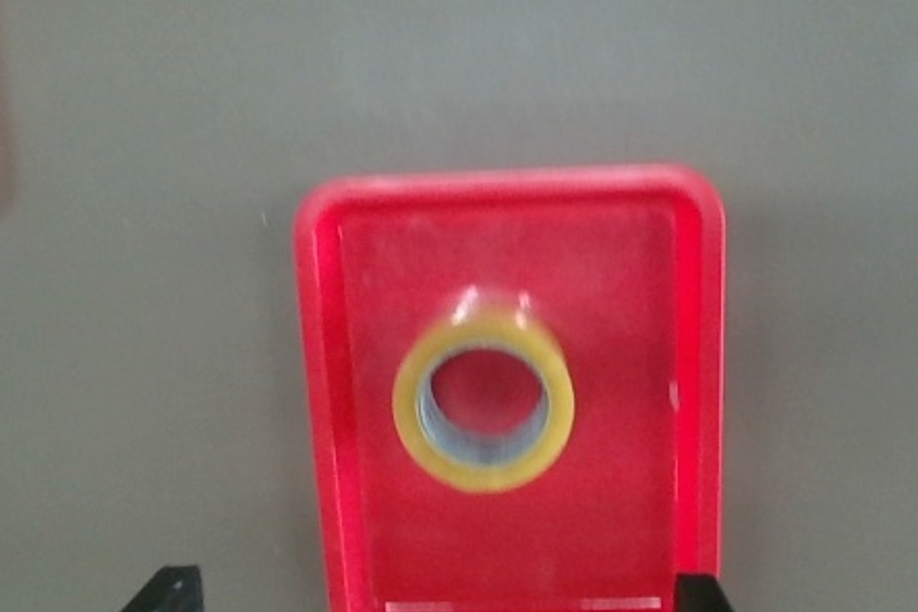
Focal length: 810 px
* **true width of the tape roll at column 473, row 461:** 111 millimeters.
